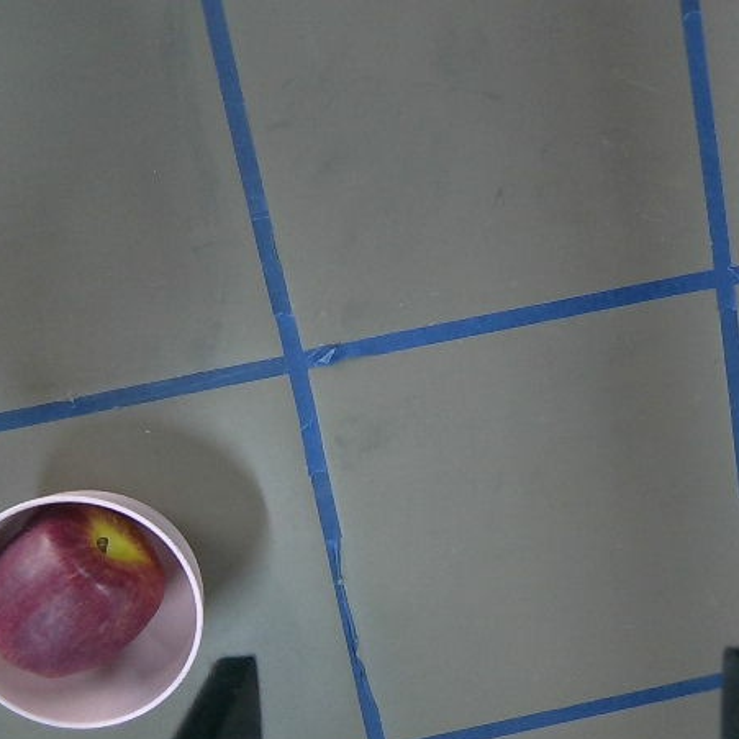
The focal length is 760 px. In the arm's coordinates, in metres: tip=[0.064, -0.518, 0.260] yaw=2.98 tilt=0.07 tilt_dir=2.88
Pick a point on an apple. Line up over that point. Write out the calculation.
Apple: pixel (74, 589)
Where the gripper would land: (420, 450)
Gap right in the image: about -0.161 m
Gap up in the image: about -0.044 m
Image right, in the arm's axes = (cos(yaw), sin(yaw)) = (cos(2.98), sin(2.98)) = (-0.987, 0.161)
Image up, in the arm's axes = (-sin(yaw), cos(yaw)) = (-0.161, -0.987)
Move = gap right * image right + gap up * image up = -0.161 * (-0.987, 0.161) + (-0.044) * (-0.161, -0.987) = (0.166, 0.018) m
Goal = tip + move = (0.064, -0.518) + (0.166, 0.018) = (0.230, -0.500) m
Distance to move = sqrt(0.166^2 + 0.018^2) = 0.167 m
Lined up before the move (within 0.02 m)? 0.167 >= 0.02, so no
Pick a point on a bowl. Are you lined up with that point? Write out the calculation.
Bowl: pixel (110, 695)
Where the gripper would land: (420, 450)
Gap right in the image: about -0.161 m
Gap up in the image: about -0.111 m
Image right, in the arm's axes = (cos(yaw), sin(yaw)) = (cos(2.98), sin(2.98)) = (-0.987, 0.161)
Image up, in the arm's axes = (-sin(yaw), cos(yaw)) = (-0.161, -0.987)
Move = gap right * image right + gap up * image up = -0.161 * (-0.987, 0.161) + (-0.111) * (-0.161, -0.987) = (0.177, 0.084) m
Goal = tip + move = (0.064, -0.518) + (0.177, 0.084) = (0.241, -0.434) m
Distance to move = sqrt(0.177^2 + 0.084^2) = 0.196 m
Lined up (within 0.02 m)? 0.196 >= 0.02, so no
